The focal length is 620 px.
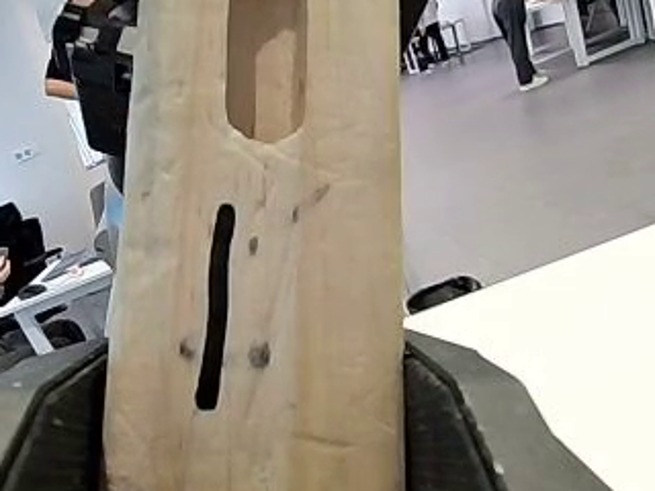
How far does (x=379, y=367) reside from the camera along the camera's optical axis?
0.082 meters

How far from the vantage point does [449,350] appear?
8.4 cm

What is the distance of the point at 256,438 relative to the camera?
3.03 inches

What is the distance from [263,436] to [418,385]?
0.021m

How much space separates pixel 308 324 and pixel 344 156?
0.024 meters

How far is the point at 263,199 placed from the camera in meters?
0.085

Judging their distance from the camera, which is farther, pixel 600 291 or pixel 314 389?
pixel 600 291

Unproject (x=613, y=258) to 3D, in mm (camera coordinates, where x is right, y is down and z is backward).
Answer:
(327, 20, -785)

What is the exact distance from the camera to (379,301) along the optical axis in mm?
84

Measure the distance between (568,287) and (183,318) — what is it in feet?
2.407

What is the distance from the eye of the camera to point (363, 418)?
0.080m

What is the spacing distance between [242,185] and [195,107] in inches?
0.53

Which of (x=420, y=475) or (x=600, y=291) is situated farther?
(x=600, y=291)

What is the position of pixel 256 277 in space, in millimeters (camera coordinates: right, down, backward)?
(-9, 4, -82)

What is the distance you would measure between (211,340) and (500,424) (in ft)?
0.118

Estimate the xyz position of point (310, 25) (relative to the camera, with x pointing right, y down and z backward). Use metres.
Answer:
(-0.003, -0.031, -0.095)

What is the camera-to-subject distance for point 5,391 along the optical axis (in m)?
0.069

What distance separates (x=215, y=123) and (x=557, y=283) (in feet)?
2.434

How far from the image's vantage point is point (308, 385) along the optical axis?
0.262 feet

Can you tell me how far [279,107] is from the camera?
94mm
